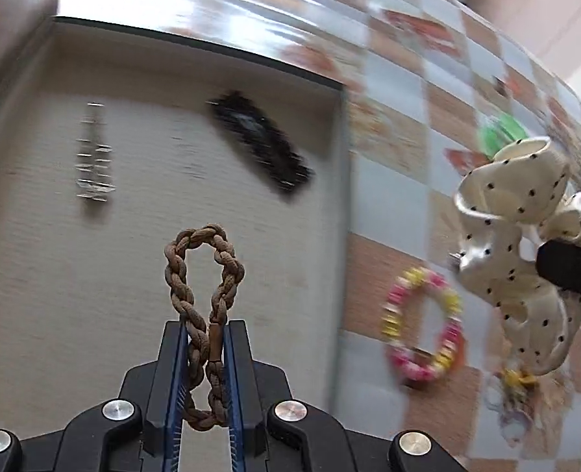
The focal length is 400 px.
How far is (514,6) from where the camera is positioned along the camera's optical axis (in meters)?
1.192

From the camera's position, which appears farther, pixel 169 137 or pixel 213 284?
pixel 169 137

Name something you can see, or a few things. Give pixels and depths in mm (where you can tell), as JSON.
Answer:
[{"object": "pink-and-yellow beaded bracelet", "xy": [423, 325]}, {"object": "brown braided cord bracelet", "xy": [202, 286]}, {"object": "black rectangular hair clip", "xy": [261, 143], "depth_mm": 249}]

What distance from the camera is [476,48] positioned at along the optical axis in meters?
0.422

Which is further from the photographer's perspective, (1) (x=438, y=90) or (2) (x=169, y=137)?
(1) (x=438, y=90)

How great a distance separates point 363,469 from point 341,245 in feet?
0.506

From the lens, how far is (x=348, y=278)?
0.819ft

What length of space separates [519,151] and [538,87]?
1.442 feet

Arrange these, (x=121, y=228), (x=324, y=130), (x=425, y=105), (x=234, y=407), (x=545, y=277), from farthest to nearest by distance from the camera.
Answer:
(x=425, y=105)
(x=324, y=130)
(x=121, y=228)
(x=545, y=277)
(x=234, y=407)

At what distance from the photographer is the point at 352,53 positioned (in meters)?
0.336

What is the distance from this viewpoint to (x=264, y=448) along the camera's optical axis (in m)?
0.074

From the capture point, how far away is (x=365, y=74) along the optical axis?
33.0 centimetres

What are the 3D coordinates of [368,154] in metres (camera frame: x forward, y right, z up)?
(0.294, 0.060, 0.060)

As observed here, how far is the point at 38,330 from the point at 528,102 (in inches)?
21.67

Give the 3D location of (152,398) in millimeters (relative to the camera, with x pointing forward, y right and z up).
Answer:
(78, -29, -36)

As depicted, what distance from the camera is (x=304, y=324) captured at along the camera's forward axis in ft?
0.738

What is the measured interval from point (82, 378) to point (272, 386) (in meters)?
0.130

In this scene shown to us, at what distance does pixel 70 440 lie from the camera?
2.39 inches
